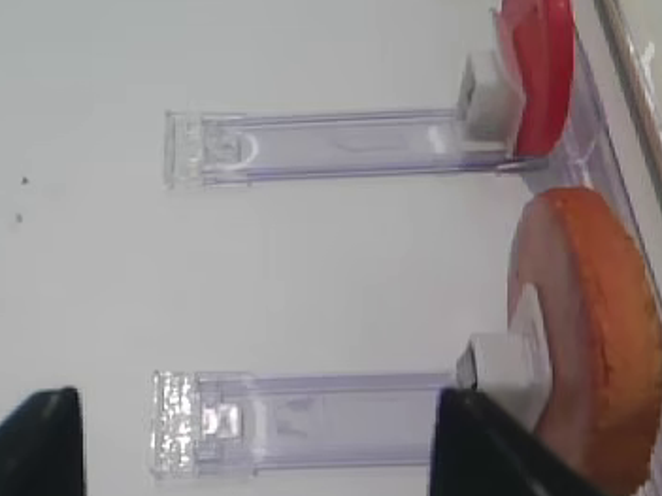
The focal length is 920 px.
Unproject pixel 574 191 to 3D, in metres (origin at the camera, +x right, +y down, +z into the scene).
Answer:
(0.071, -0.017, 0.278)

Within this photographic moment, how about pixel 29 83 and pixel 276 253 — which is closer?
pixel 276 253

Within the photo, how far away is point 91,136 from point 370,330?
0.166m

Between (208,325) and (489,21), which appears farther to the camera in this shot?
(489,21)

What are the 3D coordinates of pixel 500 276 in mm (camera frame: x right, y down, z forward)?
(67, 11, 374)

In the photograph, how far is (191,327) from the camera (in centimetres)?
36.8

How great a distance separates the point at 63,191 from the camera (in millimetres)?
408

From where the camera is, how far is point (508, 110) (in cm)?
37.9

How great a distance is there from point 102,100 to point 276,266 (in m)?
0.131

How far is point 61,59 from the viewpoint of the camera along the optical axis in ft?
1.492

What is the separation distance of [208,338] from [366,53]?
17.2cm

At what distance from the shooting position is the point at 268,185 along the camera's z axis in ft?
1.337

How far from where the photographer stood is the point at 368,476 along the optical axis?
332mm

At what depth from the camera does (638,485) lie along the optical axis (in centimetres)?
25.2

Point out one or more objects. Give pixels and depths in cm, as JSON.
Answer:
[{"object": "smooth orange-brown bun", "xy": [587, 338], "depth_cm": 24.3}]

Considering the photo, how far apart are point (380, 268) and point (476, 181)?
0.197 feet

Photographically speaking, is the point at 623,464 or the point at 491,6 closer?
the point at 623,464

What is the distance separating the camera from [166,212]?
1.315ft
